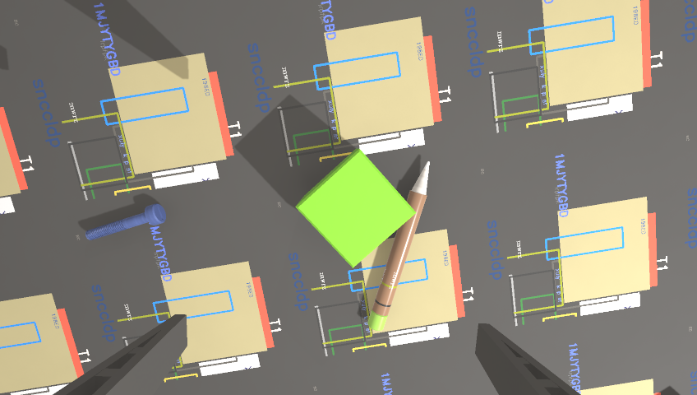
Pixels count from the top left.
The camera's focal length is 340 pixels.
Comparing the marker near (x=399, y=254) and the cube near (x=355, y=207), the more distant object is the marker.
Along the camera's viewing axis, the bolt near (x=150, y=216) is 24 cm out.
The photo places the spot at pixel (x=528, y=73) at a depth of 25 cm.
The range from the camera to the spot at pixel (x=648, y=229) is 27 cm.
